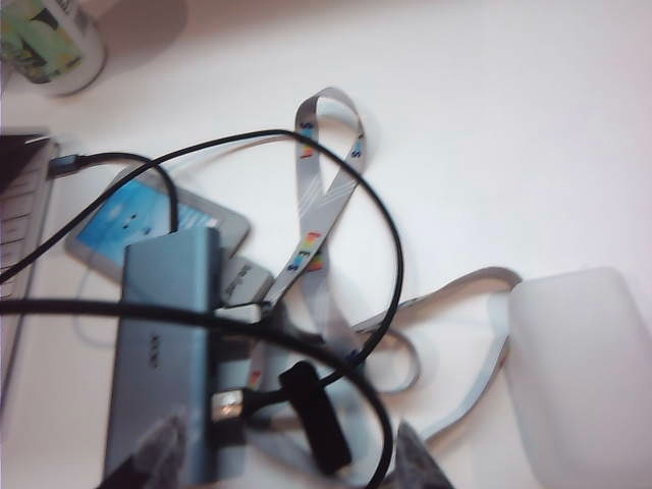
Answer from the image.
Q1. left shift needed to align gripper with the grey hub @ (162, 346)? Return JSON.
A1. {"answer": true}

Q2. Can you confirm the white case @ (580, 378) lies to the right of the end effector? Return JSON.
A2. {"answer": true}

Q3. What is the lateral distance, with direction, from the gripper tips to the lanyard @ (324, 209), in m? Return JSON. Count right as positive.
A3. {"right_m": 0.001}

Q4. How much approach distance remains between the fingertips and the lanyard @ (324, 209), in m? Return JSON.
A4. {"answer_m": 0.172}

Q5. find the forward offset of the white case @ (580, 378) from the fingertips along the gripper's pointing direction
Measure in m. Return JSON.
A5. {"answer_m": 0.062}

